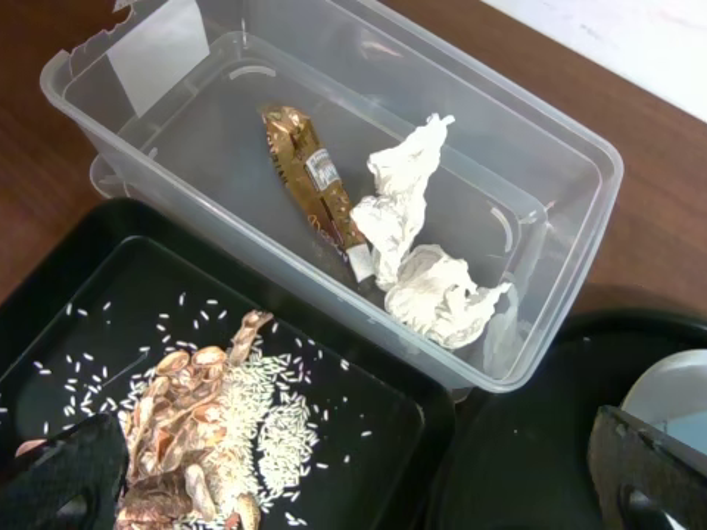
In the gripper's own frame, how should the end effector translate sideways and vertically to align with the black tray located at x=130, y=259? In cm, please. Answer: 16.3 centimeters to the left / 7.2 centimeters down
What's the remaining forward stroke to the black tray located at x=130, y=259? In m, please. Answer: 0.232 meters
